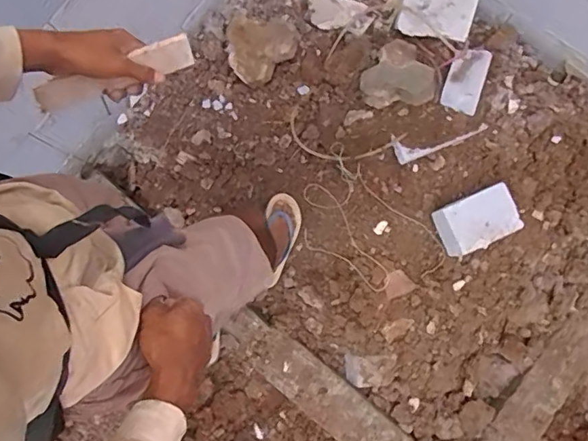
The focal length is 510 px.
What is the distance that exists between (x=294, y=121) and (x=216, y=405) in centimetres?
83.3

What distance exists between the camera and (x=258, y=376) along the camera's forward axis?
4.790ft

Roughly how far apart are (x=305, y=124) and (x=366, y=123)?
0.176 metres

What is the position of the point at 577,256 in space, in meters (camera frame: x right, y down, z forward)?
(0.822, 0.103, 1.474)

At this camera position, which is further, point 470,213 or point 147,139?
point 147,139

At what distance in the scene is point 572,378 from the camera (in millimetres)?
1425

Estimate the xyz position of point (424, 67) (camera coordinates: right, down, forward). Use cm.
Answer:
(35.7, -42.1, 139.5)

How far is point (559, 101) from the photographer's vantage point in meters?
1.461

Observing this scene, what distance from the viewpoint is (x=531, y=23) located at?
4.608 feet

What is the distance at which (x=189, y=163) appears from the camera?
1529 millimetres

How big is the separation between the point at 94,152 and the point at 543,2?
1315 millimetres

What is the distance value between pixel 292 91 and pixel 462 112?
0.488 meters

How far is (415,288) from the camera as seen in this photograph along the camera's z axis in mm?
1467

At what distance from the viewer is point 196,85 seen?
1504 mm

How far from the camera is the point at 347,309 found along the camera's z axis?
4.785 ft

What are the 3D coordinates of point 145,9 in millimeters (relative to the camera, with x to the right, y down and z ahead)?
(-372, -530, 1272)

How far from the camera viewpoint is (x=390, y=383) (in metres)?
1.466

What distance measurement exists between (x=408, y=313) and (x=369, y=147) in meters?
0.486

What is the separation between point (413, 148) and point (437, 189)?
0.557 ft
